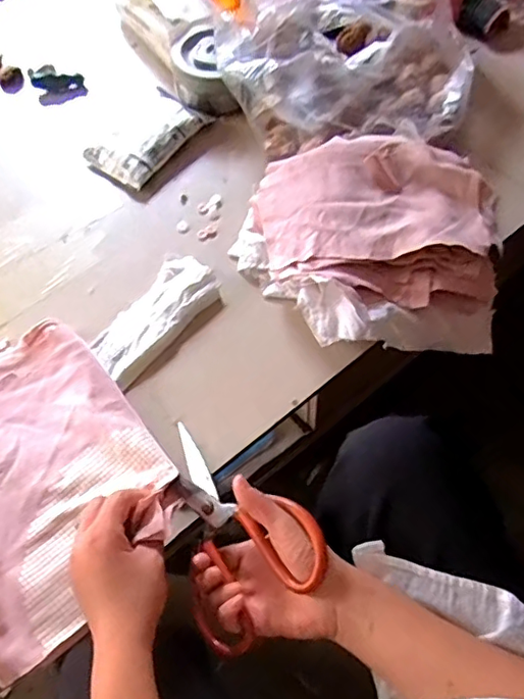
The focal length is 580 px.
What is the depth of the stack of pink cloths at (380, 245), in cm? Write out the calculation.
Edges: (232, 246), (498, 246)
Physical size: about 28.1 cm
Size in pixels = 498 - 232 = 266 px
Depth = focal length * physical size / size in pixels = 580 * 28.1 / 266 = 61.3 cm
